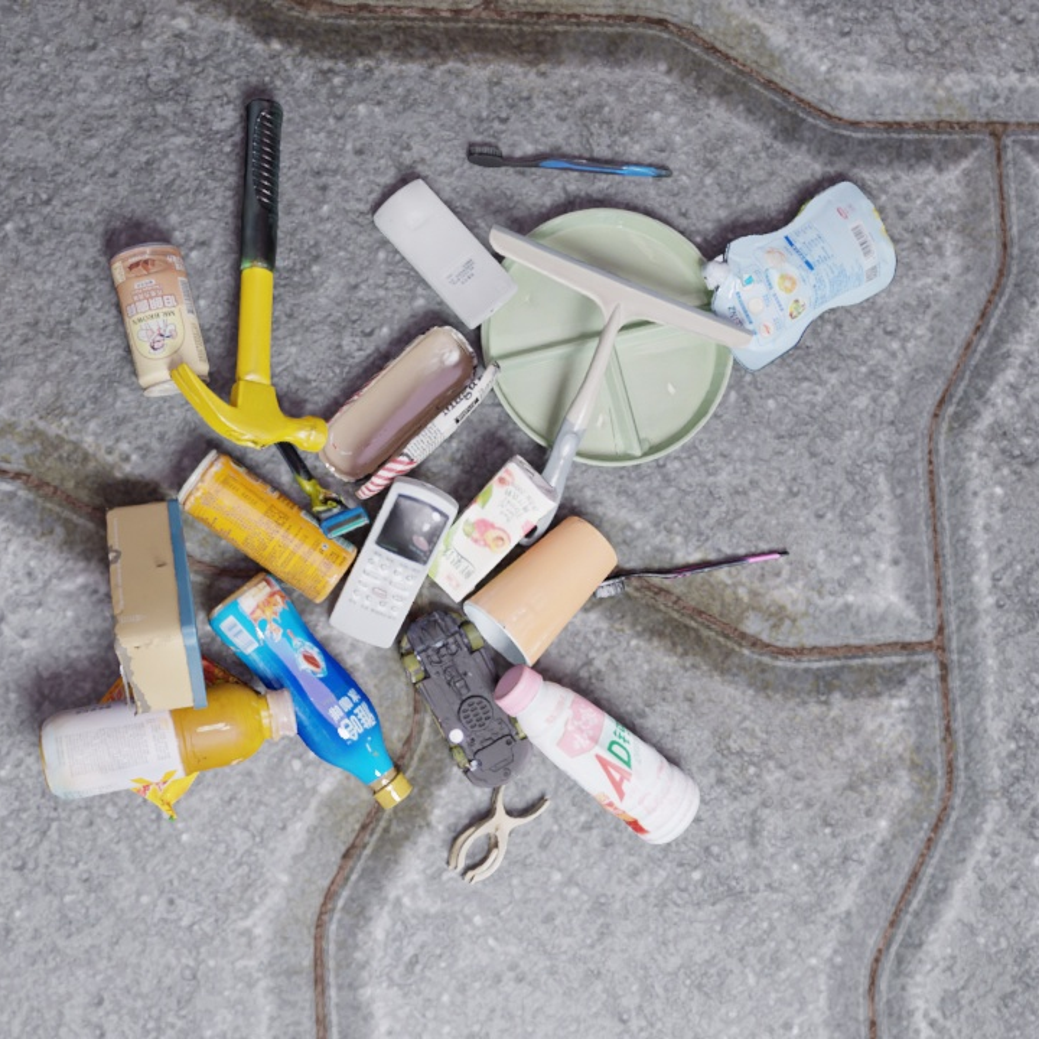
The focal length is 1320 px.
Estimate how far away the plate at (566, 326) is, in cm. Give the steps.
Edge pixels: (611, 207), (611, 467)
Real size: about 23.0 cm
Apparent size = 467 - 207 = 260 px
Depth = focal length * real size / apparent size = 1320 * 23.0 / 260 = 116.8 cm
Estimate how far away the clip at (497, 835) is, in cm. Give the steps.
Edge pixels: (543, 795), (472, 883)
Real size: about 9.6 cm
Apparent size = sqrt((543 - 472)^2 + (883 - 795)^2) = 113 px
Depth = focal length * real size / apparent size = 1320 * 9.6 / 113 = 112.1 cm
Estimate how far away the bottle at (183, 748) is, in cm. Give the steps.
Edge pixels: (41, 758), (293, 716)
Real size: about 19.7 cm
Apparent size = sqrt((293 - 41)^2 + (758 - 716)^2) = 255 px
Depth = focal length * real size / apparent size = 1320 * 19.7 / 255 = 102.0 cm
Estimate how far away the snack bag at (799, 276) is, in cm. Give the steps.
Edge pixels: (713, 312), (881, 218)
Real size: about 17.3 cm
Apparent size = sqrt((881 - 713)^2 + (312 - 218)^2) = 193 px
Depth = focal length * real size / apparent size = 1320 * 17.3 / 193 = 118.3 cm
